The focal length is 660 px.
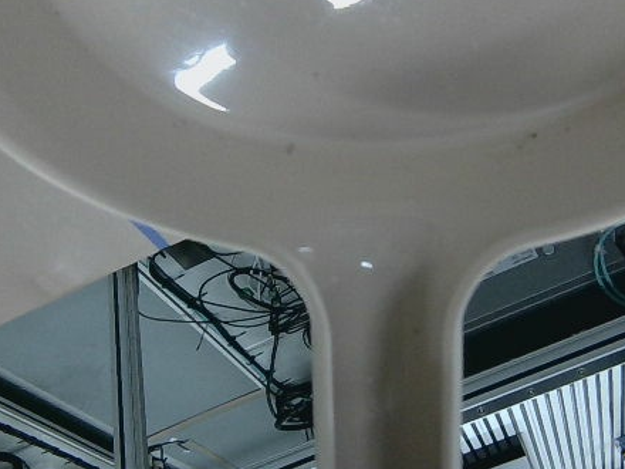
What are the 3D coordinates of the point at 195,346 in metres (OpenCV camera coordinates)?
(-0.348, 0.332, 1.955)

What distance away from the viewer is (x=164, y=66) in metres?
0.20

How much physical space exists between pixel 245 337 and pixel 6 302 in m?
1.38

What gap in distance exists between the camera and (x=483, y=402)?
1003mm

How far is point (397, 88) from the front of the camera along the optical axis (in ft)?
0.64

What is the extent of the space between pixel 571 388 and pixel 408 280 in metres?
0.94

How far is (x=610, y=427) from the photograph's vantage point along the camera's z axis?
1127 mm

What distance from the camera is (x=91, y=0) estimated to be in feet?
0.61

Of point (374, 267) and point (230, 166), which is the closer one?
point (374, 267)

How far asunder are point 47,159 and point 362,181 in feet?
0.26

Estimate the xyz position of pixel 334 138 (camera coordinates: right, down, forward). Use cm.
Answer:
(0.7, -2.8, 19.7)

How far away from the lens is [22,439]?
2032 mm

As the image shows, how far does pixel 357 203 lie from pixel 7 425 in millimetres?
2099

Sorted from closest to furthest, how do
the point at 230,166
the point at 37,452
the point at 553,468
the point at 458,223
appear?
the point at 458,223
the point at 230,166
the point at 553,468
the point at 37,452

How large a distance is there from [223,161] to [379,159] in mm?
44

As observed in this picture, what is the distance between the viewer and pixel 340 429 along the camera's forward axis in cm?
13.7

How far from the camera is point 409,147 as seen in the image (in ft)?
0.63

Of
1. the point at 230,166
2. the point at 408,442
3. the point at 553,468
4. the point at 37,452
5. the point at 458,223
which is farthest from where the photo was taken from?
the point at 37,452

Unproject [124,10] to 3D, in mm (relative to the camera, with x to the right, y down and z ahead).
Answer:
(-52, -62, 190)

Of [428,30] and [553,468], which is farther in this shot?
[553,468]

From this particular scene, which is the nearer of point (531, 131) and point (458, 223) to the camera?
point (458, 223)

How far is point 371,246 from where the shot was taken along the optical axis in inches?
6.04

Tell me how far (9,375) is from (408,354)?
2051mm
